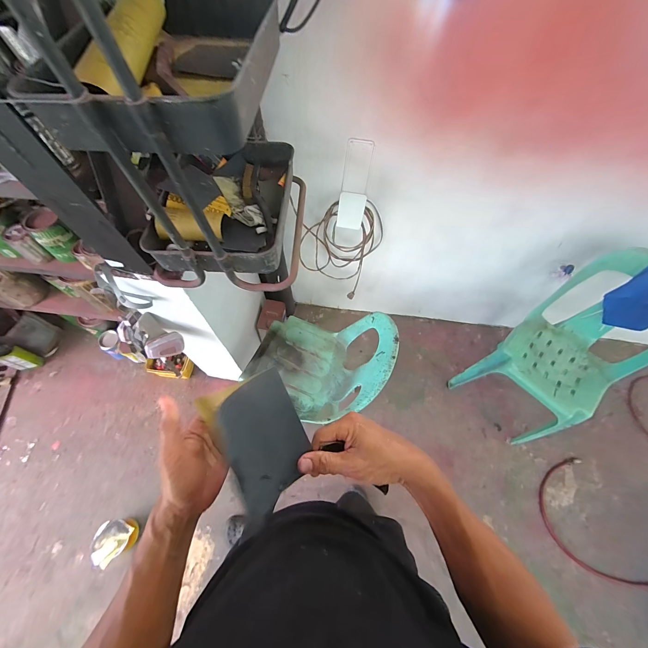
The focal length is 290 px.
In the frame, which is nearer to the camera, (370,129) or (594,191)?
(370,129)

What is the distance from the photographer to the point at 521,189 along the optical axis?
1024mm

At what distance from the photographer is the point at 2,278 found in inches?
42.82

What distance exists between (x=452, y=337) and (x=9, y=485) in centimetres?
228.2

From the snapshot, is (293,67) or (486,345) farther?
(486,345)

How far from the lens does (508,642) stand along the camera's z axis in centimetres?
28.3

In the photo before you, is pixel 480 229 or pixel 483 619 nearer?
pixel 483 619

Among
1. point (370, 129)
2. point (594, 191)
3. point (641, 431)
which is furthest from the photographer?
point (641, 431)

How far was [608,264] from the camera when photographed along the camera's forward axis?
1009mm

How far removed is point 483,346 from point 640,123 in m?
1.005

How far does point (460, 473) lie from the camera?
1309 mm

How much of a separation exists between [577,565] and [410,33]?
6.262ft

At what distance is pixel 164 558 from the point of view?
321mm

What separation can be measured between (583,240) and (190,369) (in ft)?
5.989

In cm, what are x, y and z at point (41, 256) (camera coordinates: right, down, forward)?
(-91.1, -21.7, 93.3)

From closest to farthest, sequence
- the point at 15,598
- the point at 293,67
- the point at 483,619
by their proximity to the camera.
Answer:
the point at 483,619
the point at 293,67
the point at 15,598

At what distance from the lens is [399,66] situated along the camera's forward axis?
2.522ft

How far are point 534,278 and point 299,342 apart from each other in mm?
1111

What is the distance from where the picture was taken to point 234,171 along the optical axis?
32.18 inches

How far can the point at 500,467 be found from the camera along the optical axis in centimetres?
133.2

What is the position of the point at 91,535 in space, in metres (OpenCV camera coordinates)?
(-0.971, 0.882, 1.207)

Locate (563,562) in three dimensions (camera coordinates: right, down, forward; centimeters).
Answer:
(95.5, 94.9, 115.2)

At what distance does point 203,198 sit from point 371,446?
693 mm
